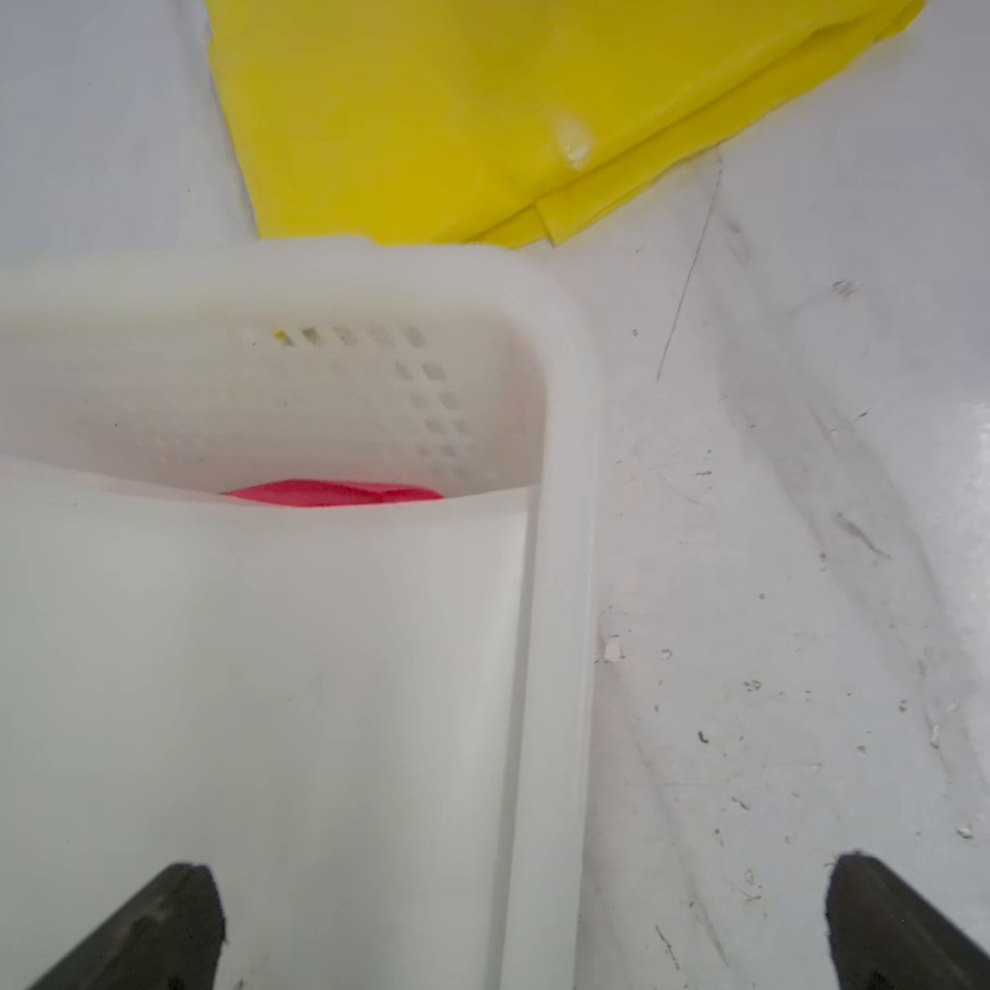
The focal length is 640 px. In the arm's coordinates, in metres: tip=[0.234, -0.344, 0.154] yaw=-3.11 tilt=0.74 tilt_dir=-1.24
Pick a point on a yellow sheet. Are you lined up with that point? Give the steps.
Yellow sheet: pixel (455, 94)
Spot straight below the gripper: (537, 833)
Gap right in the picture ≈ -0.041 m
Gap up in the picture ≈ 0.241 m
Picture right, in the arm's axes = (cos(yaw), sin(yaw)) = (cos(-3.11), sin(-3.11)) = (-1.000, -0.032)
Picture up, in the arm's axes = (-sin(yaw), cos(yaw)) = (0.032, -1.000)
Move = gap right × picture right + gap up × picture up = -0.041 × (-1.000, -0.032) + 0.241 × (0.032, -1.000) = (0.049, -0.240) m
New position = tip + move = (0.234, -0.344) + (0.049, -0.240) = (0.283, -0.584) m
Distance to move = √(0.049² + (-0.240)²) = 0.245 m
Lined up (within 0.02 m)? 0.245 ≥ 0.02, so no
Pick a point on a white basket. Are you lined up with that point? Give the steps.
White basket: pixel (276, 360)
Spot straight below the gripper: (537, 833)
Gap right in the picture ≈ -0.072 m
Gap up in the picture ≈ 0.107 m
Picture right, in the arm's axes = (cos(yaw), sin(yaw)) = (cos(-3.11), sin(-3.11)) = (-1.000, -0.032)
Picture up, in the arm's axes = (-sin(yaw), cos(yaw)) = (0.032, -1.000)
Move = gap right × picture right + gap up × picture up = -0.072 × (-1.000, -0.032) + 0.107 × (0.032, -1.000) = (0.075, -0.105) m
New position = tip + move = (0.234, -0.344) + (0.075, -0.105) = (0.309, -0.449) m
Distance to move = √(0.075² + (-0.105)²) = 0.129 m
Lined up (within 0.02 m)? 0.129 ≥ 0.02, so no
